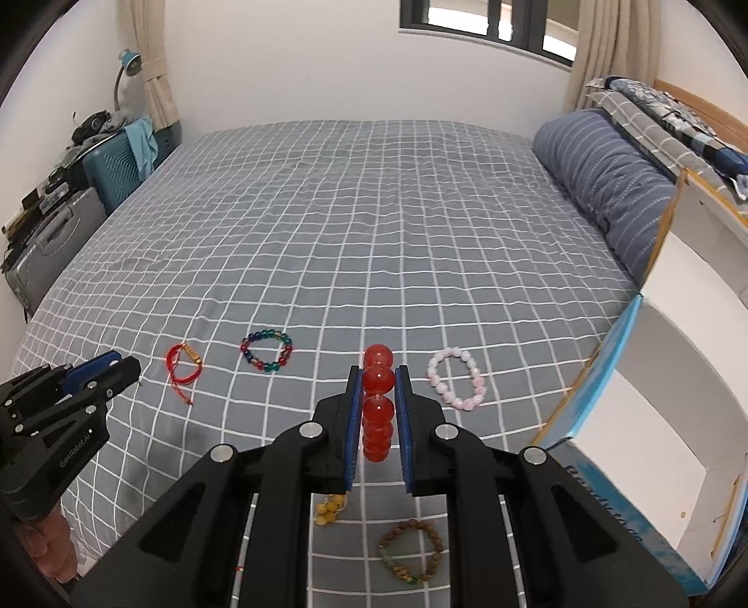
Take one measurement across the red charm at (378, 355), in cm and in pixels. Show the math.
Real size ≈ 1.4 cm
Edges: (363, 357), (392, 355)
Size in pixels = √((392 - 363)² + (357 - 355)²) = 29 px
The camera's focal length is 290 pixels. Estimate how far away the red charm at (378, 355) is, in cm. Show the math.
Distance = focal length · real size / size in pixels = 290 · 1.4 / 29 = 14.0 cm
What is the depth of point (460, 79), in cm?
80.0
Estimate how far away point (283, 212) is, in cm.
56.6
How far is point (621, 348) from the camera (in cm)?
19.6
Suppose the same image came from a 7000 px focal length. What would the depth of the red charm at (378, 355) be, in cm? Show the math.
Distance = focal length · real size / size in pixels = 7000 · 1.4 / 29 = 337.9 cm
